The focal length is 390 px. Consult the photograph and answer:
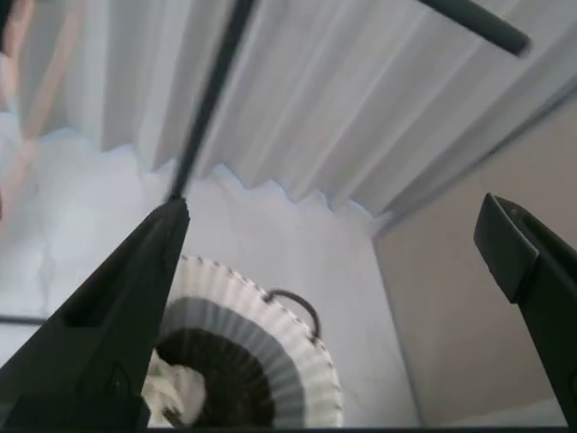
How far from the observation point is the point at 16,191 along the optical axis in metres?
1.168

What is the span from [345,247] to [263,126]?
605mm

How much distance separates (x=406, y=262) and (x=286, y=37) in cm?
93.3

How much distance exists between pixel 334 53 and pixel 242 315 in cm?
74.4

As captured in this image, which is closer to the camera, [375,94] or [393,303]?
[375,94]

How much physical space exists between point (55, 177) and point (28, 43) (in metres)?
0.389

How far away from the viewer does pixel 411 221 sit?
4.984 feet

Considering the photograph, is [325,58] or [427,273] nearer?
[325,58]

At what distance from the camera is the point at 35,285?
1053 millimetres

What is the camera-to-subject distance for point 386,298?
1.554 m

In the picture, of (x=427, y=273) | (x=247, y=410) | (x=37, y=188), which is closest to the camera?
(x=247, y=410)

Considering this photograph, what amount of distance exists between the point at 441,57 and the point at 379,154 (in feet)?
1.325

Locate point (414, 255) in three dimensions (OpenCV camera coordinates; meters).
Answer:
(0.486, 0.150, 1.480)

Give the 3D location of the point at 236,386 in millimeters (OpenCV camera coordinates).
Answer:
(-140, 462, 1056)

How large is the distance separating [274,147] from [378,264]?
0.667 meters

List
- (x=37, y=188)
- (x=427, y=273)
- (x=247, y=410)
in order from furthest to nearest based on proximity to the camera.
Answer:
(x=427, y=273)
(x=37, y=188)
(x=247, y=410)

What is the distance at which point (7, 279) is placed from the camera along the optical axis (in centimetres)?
103.3

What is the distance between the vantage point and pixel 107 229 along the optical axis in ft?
4.020

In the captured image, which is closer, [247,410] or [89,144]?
[247,410]

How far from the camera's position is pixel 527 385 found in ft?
3.398

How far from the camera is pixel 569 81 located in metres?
1.145

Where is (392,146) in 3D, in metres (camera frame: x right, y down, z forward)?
(0.369, -0.249, 1.359)

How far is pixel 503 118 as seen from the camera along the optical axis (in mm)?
1298
